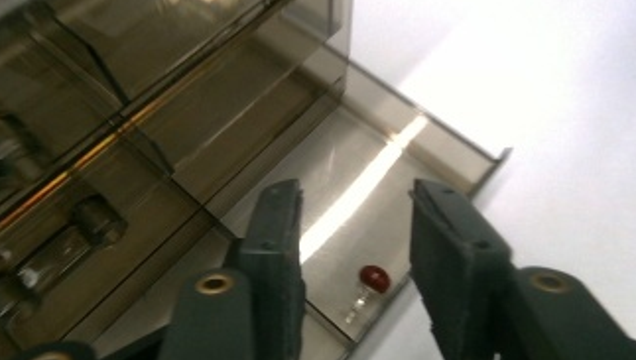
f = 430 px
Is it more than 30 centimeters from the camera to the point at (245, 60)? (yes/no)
No

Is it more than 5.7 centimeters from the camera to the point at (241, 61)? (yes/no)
Yes

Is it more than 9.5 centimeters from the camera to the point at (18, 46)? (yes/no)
No

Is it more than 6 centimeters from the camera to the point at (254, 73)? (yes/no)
Yes

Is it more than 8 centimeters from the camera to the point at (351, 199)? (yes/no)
Yes

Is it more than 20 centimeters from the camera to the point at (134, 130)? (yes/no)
No

